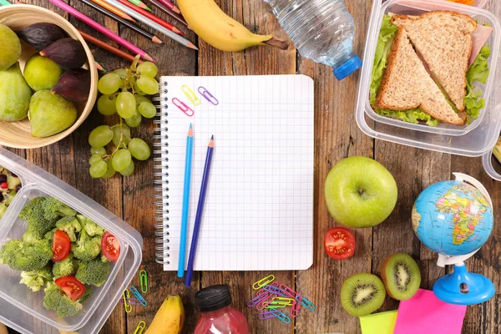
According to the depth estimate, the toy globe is 23.1 inches from the camera.
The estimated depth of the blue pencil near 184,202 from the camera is 25.2 inches.
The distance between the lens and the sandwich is 24.5 inches.
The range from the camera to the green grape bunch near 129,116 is 23.6 inches.
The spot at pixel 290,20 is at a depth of 24.4 inches.
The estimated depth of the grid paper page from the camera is 25.4 inches.
